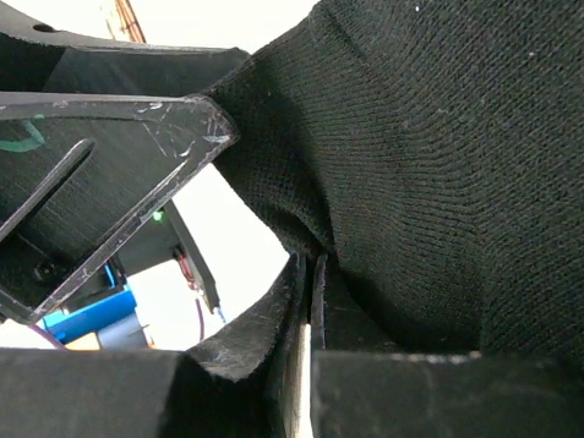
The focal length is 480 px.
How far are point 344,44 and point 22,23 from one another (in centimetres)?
13.0

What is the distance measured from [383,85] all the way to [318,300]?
0.046 metres

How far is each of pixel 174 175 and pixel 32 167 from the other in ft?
0.131

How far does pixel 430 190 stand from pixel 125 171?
0.084m

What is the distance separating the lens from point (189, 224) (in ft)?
1.510

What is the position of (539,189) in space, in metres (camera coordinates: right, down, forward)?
(0.035, -0.004, 0.065)

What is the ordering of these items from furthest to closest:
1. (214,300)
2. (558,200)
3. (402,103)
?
1. (214,300)
2. (402,103)
3. (558,200)

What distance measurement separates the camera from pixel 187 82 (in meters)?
0.153

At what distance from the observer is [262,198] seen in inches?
5.61

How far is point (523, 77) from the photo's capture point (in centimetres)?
6.2

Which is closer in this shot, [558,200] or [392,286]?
[558,200]

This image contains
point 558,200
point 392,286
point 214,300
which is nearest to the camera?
point 558,200

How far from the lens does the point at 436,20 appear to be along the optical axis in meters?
0.071

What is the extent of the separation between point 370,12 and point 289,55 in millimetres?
32

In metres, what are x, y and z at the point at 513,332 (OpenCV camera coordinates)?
(0.036, 0.018, 0.076)

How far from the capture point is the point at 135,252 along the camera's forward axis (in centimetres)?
49.7

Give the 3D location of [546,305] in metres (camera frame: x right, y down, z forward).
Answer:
(0.038, 0.013, 0.068)

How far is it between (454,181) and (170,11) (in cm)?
18.8

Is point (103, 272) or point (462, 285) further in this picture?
point (103, 272)

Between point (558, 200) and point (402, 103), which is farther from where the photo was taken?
point (402, 103)

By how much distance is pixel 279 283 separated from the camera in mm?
115

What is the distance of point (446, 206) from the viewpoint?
0.283 ft

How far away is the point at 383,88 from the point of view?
0.091 meters
